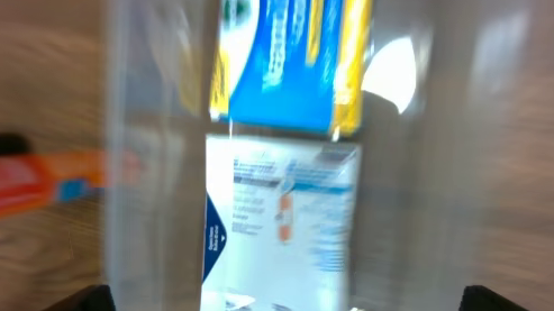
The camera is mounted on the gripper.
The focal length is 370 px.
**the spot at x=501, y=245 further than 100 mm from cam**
yep

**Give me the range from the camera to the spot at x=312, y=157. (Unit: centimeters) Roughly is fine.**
around 18 cm

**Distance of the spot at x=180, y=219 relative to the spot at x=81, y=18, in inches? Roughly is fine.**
around 6 in

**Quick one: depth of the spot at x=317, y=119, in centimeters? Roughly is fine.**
around 18 cm

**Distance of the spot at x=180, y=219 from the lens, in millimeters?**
around 249 mm

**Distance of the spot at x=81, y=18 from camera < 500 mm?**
yep

